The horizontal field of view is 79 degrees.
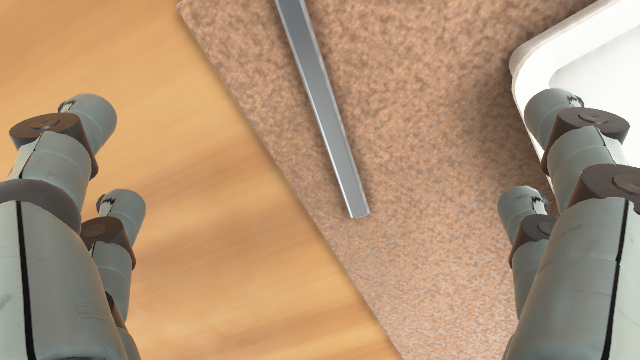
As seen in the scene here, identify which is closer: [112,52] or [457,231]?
[112,52]

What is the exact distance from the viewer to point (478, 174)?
10.23 inches

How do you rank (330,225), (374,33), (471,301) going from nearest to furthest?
(374,33) < (330,225) < (471,301)

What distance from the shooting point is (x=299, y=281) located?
1.065 ft

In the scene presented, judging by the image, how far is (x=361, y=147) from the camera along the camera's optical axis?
0.819 feet

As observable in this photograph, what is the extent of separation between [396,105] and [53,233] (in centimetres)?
19.9

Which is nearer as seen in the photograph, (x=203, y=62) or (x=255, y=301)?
(x=203, y=62)

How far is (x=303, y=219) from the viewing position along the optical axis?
0.29 m

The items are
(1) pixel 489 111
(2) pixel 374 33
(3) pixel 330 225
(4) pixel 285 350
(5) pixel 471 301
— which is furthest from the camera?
(4) pixel 285 350

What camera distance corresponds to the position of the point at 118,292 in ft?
0.35

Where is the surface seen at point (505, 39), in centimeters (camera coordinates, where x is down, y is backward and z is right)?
(-7.7, -21.3, 10.2)

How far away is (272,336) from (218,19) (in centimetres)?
28.0

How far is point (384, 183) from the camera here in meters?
0.26

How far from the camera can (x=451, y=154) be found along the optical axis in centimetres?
25.2

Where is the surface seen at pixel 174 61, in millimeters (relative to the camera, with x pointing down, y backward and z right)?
(-69, -227, -85)

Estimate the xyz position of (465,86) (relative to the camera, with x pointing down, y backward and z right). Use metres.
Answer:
(-0.055, -0.227, 0.085)

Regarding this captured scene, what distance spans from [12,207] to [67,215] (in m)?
0.01

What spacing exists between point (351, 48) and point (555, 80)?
117mm

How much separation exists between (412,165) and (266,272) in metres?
0.15

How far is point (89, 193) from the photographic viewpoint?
27.8 cm

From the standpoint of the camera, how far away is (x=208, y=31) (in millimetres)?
212

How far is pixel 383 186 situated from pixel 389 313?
13.3 centimetres

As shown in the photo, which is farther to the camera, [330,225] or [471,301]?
[471,301]
